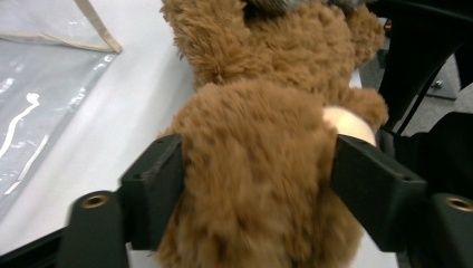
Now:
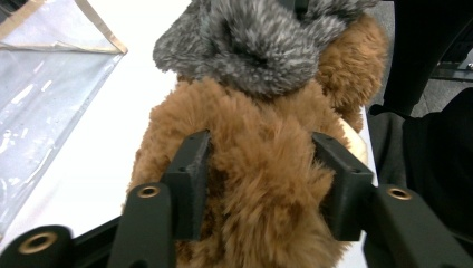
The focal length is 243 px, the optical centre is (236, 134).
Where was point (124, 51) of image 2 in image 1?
[118, 51]
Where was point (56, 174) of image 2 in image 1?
[40, 189]
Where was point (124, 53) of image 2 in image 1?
[118, 52]
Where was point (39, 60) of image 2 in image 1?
[17, 53]
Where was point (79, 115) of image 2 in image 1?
[67, 120]
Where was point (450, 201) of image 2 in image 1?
hidden
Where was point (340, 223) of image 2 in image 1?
on the gripper
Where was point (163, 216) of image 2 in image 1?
on the gripper
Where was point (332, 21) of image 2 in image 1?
moved
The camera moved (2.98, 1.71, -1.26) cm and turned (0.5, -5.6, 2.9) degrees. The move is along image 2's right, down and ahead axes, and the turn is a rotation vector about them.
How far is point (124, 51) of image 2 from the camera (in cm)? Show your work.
Match in image 1: (118, 51)
Lens distortion: small
Corrected for the turn = (118, 51) rotated by (-0.5, 5.6, -2.9) degrees = (143, 62)
Parallax in x = 143 - 124 = 19 px
Pixels from centre = 143 - 236 = -93 px
Depth = (focal length · move right - pixels from centre · move ahead) / parallax = (243 · 2.98 - (-93) · (-1.26)) / 19 = (724.14 - 117.18) / 19 = 606.96 / 19 = 31.9 cm
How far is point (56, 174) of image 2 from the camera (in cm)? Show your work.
Match in image 1: (40, 189)
Lens distortion: small
Corrected for the turn = (40, 189) rotated by (-0.5, 5.6, -2.9) degrees = (79, 196)
Parallax in x = 79 - 56 = 23 px
Pixels from centre = 79 - 236 = -157 px
Depth = (focal length · move right - pixels from centre · move ahead) / parallax = (243 · 2.98 - (-157) · (-1.26)) / 23 = (724.14 - 197.82) / 23 = 526.32 / 23 = 22.9 cm
